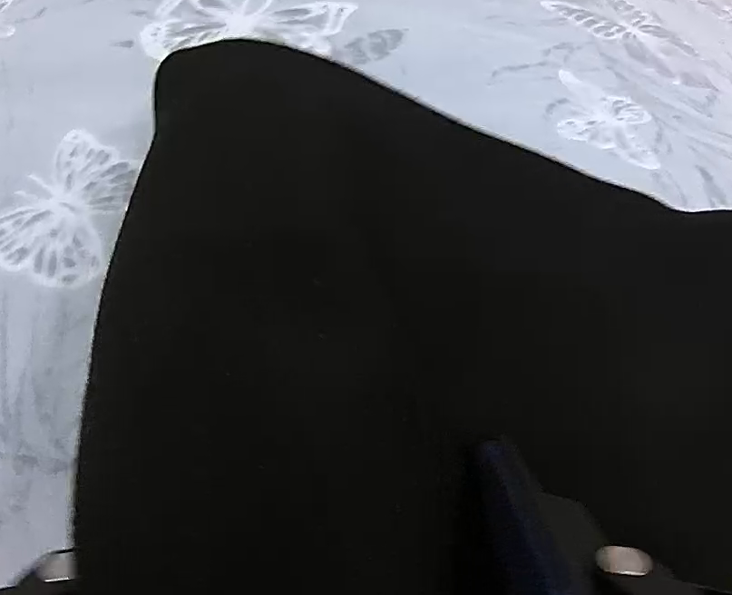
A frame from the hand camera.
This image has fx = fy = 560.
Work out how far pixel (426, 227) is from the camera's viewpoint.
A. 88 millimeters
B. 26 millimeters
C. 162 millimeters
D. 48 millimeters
C
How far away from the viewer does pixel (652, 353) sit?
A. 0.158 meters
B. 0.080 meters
A
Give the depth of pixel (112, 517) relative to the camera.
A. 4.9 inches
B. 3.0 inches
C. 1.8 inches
B
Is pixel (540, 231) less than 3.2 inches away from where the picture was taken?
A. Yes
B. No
B
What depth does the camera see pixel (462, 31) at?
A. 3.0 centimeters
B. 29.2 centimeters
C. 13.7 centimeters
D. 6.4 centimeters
B
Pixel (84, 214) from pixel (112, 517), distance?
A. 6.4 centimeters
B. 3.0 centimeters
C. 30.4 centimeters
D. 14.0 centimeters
D
